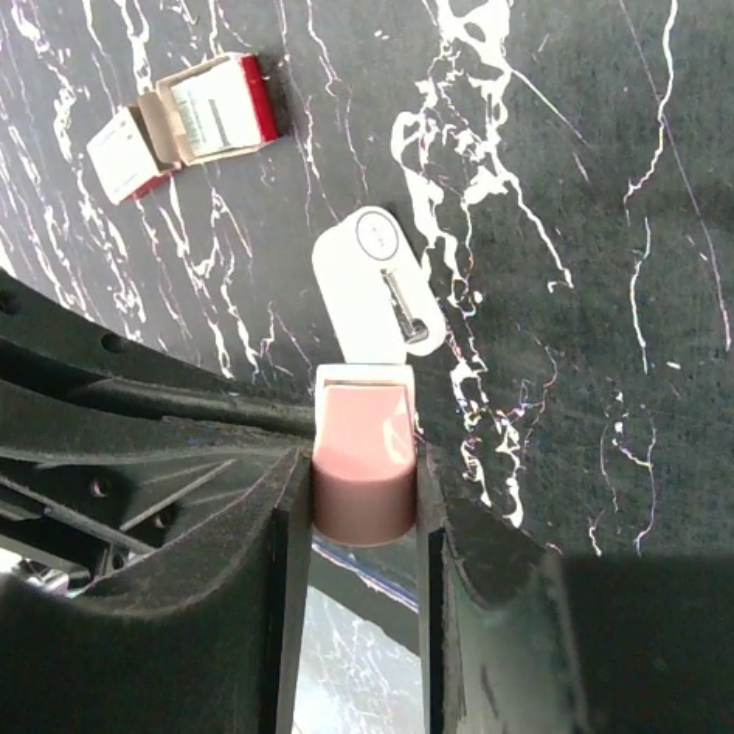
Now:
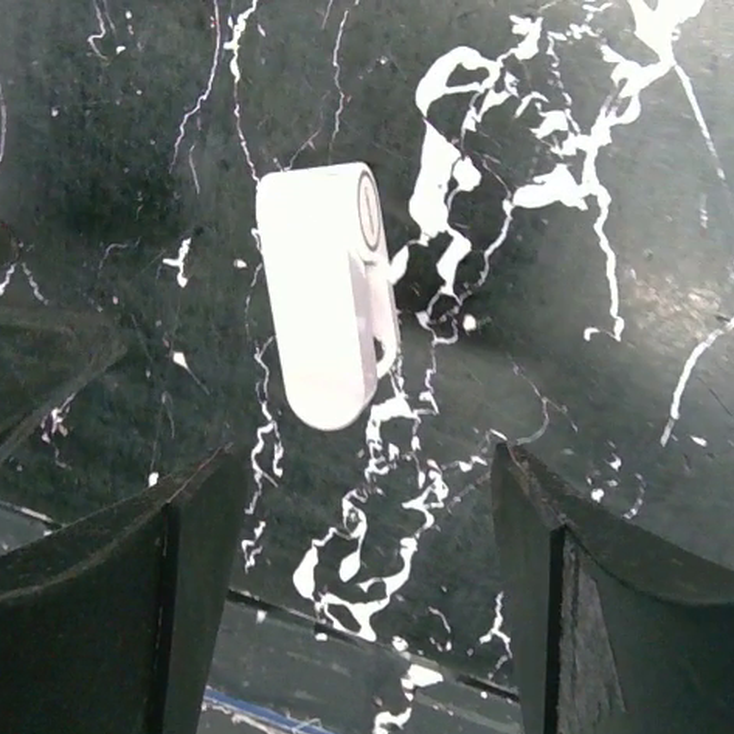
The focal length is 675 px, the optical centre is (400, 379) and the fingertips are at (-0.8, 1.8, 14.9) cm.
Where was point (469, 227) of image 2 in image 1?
[450, 228]
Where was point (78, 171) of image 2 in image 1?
[278, 252]
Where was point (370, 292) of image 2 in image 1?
[398, 290]
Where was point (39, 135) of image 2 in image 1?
[260, 238]
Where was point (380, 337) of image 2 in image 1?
[423, 320]
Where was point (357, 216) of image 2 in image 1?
[358, 241]
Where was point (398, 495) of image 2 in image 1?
[490, 442]
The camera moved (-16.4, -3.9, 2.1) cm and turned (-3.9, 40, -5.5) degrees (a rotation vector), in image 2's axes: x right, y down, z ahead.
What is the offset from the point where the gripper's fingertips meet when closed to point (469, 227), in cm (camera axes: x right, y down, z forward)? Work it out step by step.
In image 1: (450, 228)
Lens distortion: small
With the camera's turn undone = (450, 228) rotated by (3.9, -40, 5.5) degrees = (-67, 117)
Disparity in x = -67 - 469 = -536 px
Pixels from centre = -67 - 400 = -467 px
Depth = (focal length * move right - pixels from centre * move ahead) / disparity = (675 * (-16.4) - (-467) * 2.1) / (-536) = (-11070 - (-980.7)) / (-536) = -10089.3 / (-536) = 18.8 cm
Right of the camera = (x - centre x) * depth / focal length = (469 - 400) * 18.8 / 675 = 1.9 cm
Down from the camera = (y - centre y) * depth / focal length = (227 - 379) * 18.8 / 675 = -4.2 cm
Offset = (right, down, depth) - fingertips = (1.9, -4.2, 18.8) - (-0.8, 1.8, 14.9) = (2.7, -6.0, 3.9) cm
Between the fingers? no
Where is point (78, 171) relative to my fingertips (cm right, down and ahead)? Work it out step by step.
In image 1: (278, 252)
Lens distortion: small
With the camera's turn undone = (278, 252) rotated by (3.9, -40, 5.5) degrees = (-394, 71)
Disparity in x = -394 - 78 = -472 px
Pixels from centre = -394 - 400 = -794 px
Depth = (focal length * move right - pixels from centre * move ahead) / disparity = (675 * (-16.4) - (-794) * 2.1) / (-472) = (-11070 - (-1667.4)) / (-472) = -9402.6 / (-472) = 19.9 cm
Right of the camera = (x - centre x) * depth / focal length = (78 - 400) * 19.9 / 675 = -9.5 cm
Down from the camera = (y - centre y) * depth / focal length = (171 - 379) * 19.9 / 675 = -6.1 cm
Offset = (right, down, depth) - fingertips = (-9.5, -6.1, 19.9) - (-0.8, 1.8, 14.9) = (-8.7, -7.9, 5.0) cm
Between the fingers? no
